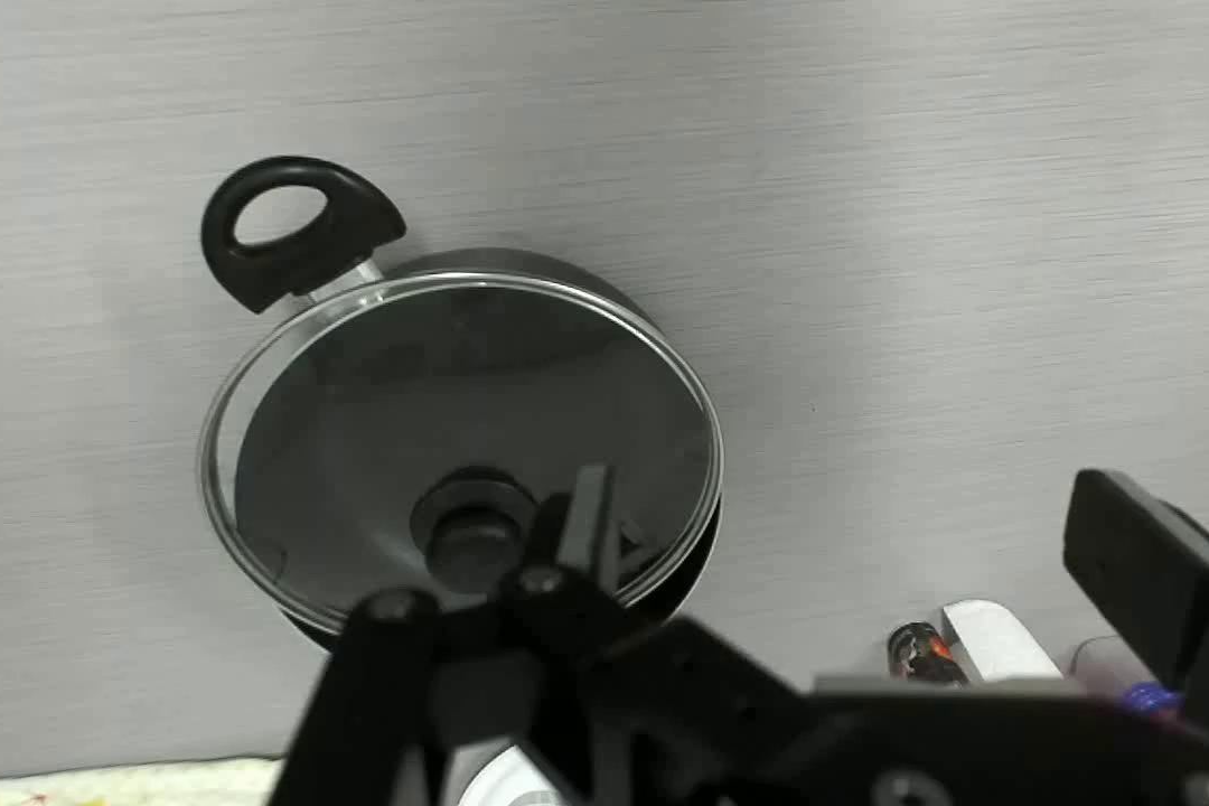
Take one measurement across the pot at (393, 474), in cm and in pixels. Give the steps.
Real size ~ 21.7 cm
Edges: (213, 400), (709, 400)
Size in the image = 709 - 213 = 496 px
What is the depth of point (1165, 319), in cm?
55.8
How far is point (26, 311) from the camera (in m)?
0.447
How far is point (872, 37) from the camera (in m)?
0.452
